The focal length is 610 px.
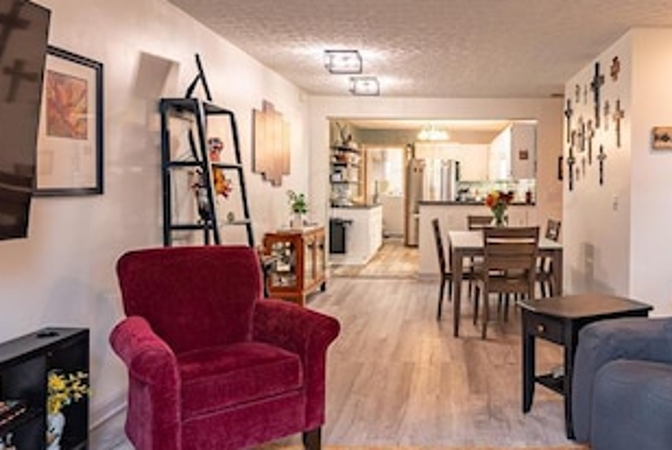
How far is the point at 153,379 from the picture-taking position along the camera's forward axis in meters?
2.44

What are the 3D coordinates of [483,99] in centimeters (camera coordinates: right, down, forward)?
(202, -170, 792)

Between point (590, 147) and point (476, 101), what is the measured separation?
8.76 ft

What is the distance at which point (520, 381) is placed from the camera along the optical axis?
3.81 meters

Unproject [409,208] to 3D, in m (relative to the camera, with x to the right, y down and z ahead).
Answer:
(1.54, -0.35, 12.14)

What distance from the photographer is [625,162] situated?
167 inches

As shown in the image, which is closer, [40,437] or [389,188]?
[40,437]

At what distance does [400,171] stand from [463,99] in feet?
16.4

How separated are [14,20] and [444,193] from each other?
413 inches

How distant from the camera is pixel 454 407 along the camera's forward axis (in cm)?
341

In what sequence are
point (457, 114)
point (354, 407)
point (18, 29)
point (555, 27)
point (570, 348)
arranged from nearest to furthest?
point (18, 29), point (570, 348), point (354, 407), point (555, 27), point (457, 114)

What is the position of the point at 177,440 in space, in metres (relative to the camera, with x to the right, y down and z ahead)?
(-0.57, 0.81, 2.50)

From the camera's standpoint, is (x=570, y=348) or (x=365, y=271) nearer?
(x=570, y=348)

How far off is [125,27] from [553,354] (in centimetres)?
355

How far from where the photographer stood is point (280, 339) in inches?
116

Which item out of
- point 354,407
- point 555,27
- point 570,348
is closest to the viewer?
point 570,348

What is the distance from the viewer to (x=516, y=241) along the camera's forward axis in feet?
15.5

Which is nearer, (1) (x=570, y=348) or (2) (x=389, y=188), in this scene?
(1) (x=570, y=348)

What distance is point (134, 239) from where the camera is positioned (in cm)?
379

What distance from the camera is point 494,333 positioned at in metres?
5.07

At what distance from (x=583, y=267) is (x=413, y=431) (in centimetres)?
341

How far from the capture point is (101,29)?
337cm

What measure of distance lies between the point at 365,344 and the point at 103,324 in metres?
2.05
